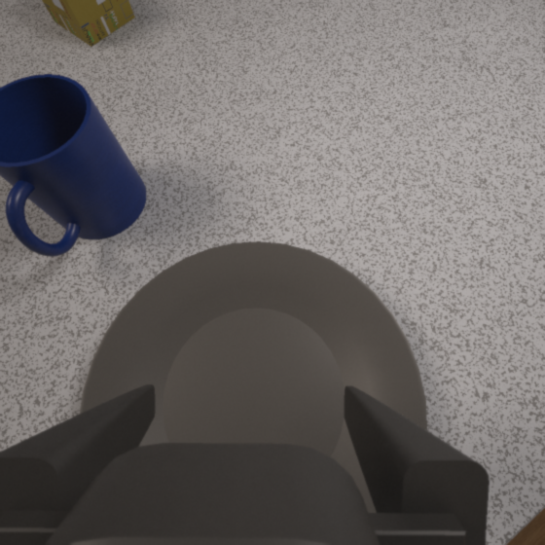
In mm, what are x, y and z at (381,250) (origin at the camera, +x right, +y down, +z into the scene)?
(93, -19, 286)

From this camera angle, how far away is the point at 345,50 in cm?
38.2

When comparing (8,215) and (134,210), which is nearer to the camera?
(8,215)

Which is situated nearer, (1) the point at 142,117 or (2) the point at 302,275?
(2) the point at 302,275

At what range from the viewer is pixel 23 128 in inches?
10.22

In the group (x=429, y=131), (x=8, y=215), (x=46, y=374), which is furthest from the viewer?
(x=429, y=131)

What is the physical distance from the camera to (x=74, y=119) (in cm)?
27.2

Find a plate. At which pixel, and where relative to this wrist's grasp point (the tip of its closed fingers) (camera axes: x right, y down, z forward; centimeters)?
[258, 351], offset (-0.1, 0.3, 10.5)

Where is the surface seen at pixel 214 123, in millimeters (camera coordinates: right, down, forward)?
(-60, -155, 347)

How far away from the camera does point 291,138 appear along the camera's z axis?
0.34 meters

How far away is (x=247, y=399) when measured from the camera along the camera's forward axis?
0.24m

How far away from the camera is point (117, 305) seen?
0.28 m

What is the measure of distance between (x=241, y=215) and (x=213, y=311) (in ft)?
0.31

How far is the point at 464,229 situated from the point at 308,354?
0.18 m

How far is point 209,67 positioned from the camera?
1.241ft

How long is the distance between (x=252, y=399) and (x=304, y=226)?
151 millimetres

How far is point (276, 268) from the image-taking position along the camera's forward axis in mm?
265

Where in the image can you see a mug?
(70, 174)

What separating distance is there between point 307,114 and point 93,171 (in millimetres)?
217
